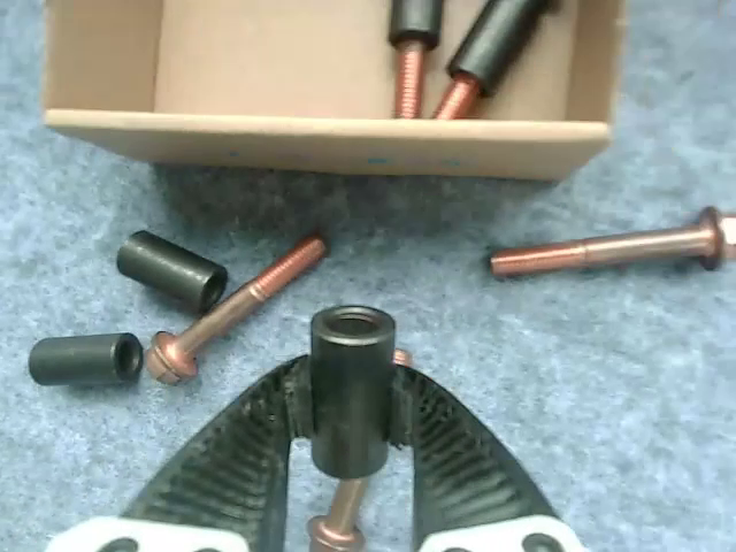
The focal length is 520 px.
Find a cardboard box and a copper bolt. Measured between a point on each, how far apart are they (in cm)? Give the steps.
Cardboard box: pixel (251, 83), depth ≈ 18.8 cm
Copper bolt: pixel (169, 357), depth ≈ 18.0 cm
Gap across the image ≈ 10.1 cm
Depth gap = 18.8 − 18.0 = 0.8 cm
Straight-line distance = √(gap across the image² + depth gap²) = √(10.1² + 0.8²) = 10.1 cm
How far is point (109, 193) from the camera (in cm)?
19.9
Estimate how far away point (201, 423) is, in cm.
19.5
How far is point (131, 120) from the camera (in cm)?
14.0
